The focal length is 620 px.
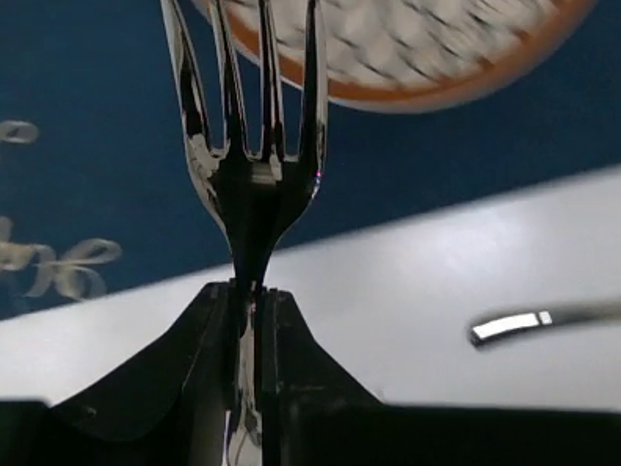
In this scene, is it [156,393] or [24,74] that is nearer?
[156,393]

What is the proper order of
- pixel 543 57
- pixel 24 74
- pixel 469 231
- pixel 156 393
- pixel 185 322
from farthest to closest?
pixel 469 231
pixel 543 57
pixel 24 74
pixel 185 322
pixel 156 393

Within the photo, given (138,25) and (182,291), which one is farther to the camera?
(182,291)

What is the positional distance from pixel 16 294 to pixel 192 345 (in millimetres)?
246

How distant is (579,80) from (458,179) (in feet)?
0.266

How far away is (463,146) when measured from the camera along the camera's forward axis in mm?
333

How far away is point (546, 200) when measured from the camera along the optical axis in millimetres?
356

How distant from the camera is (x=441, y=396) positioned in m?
0.387

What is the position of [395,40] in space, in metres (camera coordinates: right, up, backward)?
(0.040, 0.092, -0.295)

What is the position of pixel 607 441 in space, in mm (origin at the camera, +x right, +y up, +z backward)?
(17, -12, -36)

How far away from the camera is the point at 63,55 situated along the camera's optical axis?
280mm

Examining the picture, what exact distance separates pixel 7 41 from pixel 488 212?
0.263m

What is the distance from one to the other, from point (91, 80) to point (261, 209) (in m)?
0.182

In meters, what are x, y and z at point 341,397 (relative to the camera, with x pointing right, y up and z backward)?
(0.004, -0.022, -0.083)

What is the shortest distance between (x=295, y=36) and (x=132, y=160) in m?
0.099

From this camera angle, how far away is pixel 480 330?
1.233 feet

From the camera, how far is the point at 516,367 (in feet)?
1.281

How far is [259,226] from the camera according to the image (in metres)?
0.144

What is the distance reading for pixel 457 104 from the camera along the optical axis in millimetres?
324

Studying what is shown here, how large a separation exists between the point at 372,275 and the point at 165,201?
0.401ft

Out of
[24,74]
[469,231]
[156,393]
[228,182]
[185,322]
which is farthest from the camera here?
[469,231]

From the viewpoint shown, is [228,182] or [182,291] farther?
[182,291]

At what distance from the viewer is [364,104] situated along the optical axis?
0.914 feet
